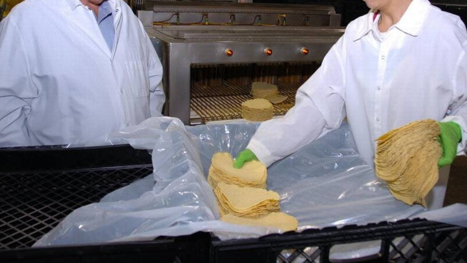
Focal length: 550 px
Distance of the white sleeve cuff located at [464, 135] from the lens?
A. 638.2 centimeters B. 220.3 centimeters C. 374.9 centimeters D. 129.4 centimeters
D.
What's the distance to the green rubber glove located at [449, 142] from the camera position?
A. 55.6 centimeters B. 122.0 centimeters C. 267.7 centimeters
B.
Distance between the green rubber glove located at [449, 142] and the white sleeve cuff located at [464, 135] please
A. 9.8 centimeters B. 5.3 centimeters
A.
